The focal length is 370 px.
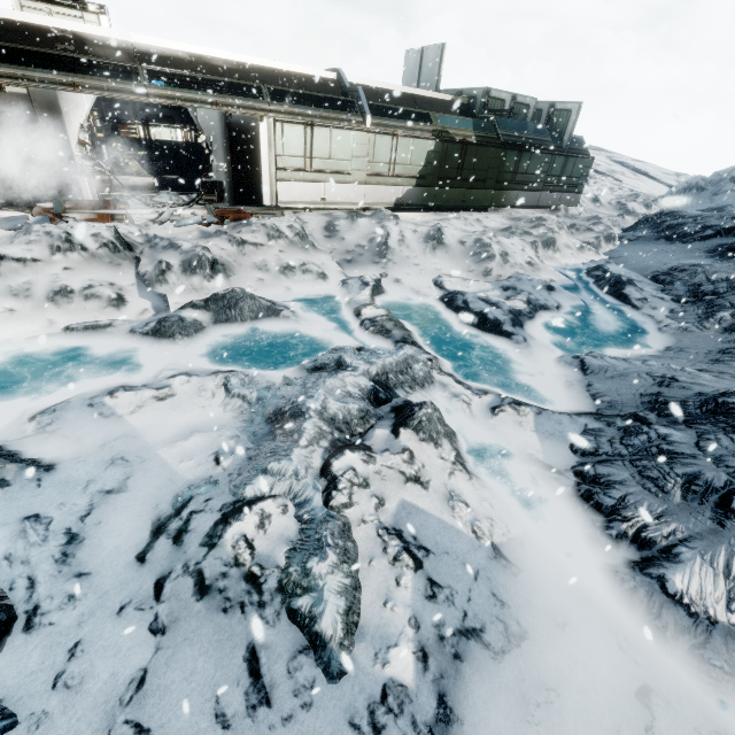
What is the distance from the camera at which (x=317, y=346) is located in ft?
25.7

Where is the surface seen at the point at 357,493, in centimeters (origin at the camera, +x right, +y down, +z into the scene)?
(-11, 139, 407)

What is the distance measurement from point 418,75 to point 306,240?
653 inches

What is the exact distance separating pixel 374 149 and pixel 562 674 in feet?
51.5

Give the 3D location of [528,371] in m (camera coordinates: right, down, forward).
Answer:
(3.33, 0.08, 7.59)

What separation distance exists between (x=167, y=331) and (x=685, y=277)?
16353 mm

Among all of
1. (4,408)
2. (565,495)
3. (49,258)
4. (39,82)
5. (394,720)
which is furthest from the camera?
(39,82)

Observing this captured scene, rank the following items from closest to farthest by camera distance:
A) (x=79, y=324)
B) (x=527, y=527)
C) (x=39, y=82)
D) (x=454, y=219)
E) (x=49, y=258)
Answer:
(x=527, y=527), (x=79, y=324), (x=49, y=258), (x=39, y=82), (x=454, y=219)

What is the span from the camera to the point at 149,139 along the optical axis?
17266 mm

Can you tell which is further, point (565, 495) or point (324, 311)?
point (324, 311)

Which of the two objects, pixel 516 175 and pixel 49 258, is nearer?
pixel 49 258

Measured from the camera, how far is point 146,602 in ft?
10.3

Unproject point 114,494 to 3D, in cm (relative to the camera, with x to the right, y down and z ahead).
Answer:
(-281, 141, 408)

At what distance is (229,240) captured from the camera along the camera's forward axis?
32.1 feet

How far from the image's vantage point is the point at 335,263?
11359 millimetres

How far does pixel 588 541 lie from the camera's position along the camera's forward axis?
4.33 m

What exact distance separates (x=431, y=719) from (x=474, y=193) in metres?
19.0

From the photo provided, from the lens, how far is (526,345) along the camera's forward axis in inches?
325

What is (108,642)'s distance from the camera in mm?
2896

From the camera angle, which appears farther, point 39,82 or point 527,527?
point 39,82

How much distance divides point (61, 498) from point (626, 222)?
26549 mm

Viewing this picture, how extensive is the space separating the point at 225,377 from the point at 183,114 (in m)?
17.7

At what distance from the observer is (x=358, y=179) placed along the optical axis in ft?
47.5
